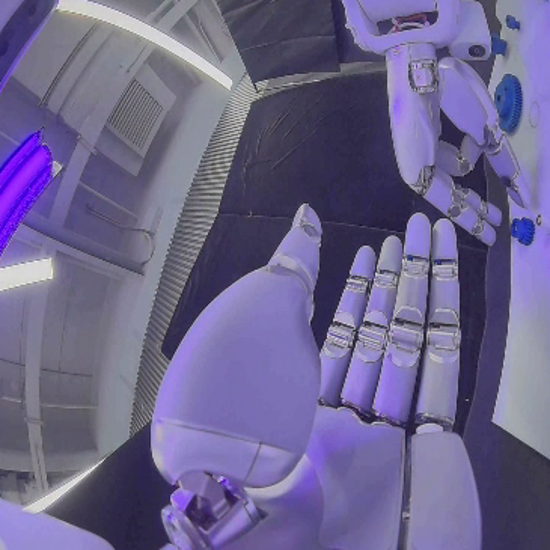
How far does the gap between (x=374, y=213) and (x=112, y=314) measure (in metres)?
2.064

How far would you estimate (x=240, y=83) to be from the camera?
1.608m

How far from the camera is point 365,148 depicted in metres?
0.757

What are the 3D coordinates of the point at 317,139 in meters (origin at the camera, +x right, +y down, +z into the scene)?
(0.194, -0.532, 0.905)

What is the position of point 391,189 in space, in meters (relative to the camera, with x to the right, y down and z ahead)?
(0.427, -0.264, 0.663)

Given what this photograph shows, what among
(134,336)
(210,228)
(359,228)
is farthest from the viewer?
(134,336)

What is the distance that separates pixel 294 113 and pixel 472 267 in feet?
3.485

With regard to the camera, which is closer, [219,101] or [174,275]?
[174,275]

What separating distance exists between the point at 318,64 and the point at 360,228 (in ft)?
3.004

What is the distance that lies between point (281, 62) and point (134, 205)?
167.0 cm

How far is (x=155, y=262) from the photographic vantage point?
1.506 metres

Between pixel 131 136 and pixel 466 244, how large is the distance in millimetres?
2606

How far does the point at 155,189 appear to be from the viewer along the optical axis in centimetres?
171.8

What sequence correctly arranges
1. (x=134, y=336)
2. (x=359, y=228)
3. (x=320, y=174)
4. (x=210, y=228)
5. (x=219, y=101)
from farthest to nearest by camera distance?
(x=219, y=101), (x=134, y=336), (x=210, y=228), (x=320, y=174), (x=359, y=228)

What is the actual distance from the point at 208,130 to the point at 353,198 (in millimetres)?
1504

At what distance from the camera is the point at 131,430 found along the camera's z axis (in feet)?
4.067

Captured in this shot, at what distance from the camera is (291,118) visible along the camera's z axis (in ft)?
3.418

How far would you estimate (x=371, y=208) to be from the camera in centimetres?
69.0

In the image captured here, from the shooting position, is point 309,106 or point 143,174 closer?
point 309,106

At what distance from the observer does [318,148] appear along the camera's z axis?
2.905 feet

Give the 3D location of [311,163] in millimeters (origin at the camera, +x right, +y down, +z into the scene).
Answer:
(160, -414, 887)

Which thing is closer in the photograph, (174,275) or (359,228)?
(359,228)

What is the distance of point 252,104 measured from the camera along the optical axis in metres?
1.304
